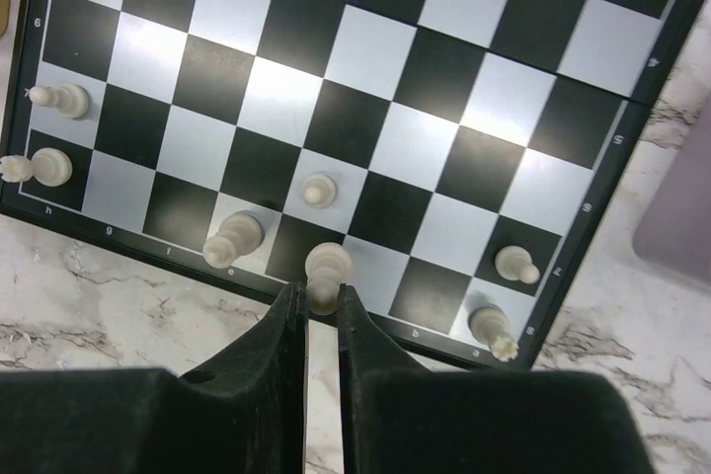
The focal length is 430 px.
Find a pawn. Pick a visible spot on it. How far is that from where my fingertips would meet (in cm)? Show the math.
Where the fingertips would meet: pixel (323, 294), depth ≈ 14.9 cm
Pawn: pixel (64, 98), depth ≈ 18.8 cm
Ahead = object depth − fingertip depth = 18.8 − 14.9 = 3.9 cm
Right of the fingertips ≈ -11.6 cm
Down from the fingertips ≈ -8.1 cm
Total distance = √(ahead² + right² + down²) = √(3.9² + (-11.6)² + (-8.1)²) = 14.7 cm
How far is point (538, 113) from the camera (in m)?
0.185
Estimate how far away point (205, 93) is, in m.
0.192
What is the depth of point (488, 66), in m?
0.183
